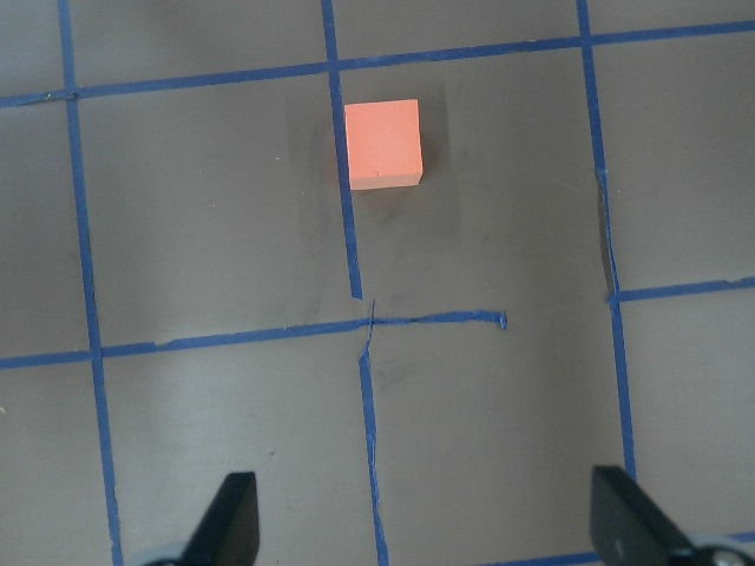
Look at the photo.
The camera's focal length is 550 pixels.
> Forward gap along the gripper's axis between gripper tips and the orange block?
30.4 cm or so.
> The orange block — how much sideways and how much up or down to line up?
Shift 1.1 cm left and 14.0 cm up.
